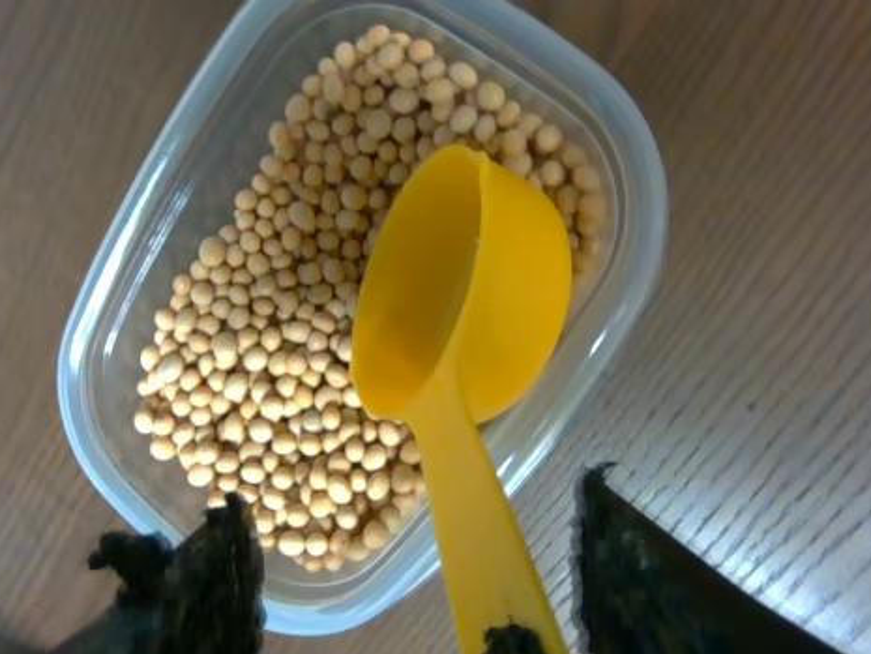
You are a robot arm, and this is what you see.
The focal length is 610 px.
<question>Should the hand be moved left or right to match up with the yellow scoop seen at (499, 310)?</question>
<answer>right</answer>
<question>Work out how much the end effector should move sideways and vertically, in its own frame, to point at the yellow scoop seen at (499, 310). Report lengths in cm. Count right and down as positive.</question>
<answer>(1.9, -2.7)</answer>
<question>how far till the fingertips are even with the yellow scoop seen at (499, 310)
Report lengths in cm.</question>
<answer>3.7</answer>
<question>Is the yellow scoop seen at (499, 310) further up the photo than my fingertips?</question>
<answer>yes</answer>
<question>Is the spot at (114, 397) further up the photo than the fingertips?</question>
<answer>yes</answer>
